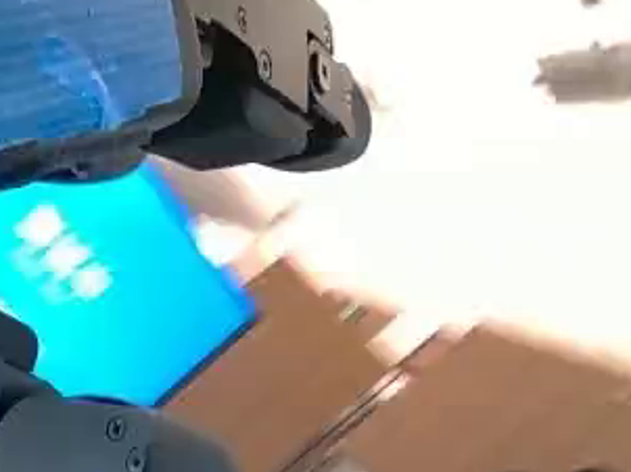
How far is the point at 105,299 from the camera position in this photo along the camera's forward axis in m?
1.14

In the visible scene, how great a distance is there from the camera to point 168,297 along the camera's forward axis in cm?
120.3

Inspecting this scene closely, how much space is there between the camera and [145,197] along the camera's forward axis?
46.10 inches

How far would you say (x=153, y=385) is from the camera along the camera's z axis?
119.6cm

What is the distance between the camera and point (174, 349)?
3.988 ft

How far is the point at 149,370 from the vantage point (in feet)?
3.91

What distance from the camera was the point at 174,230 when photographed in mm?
1204
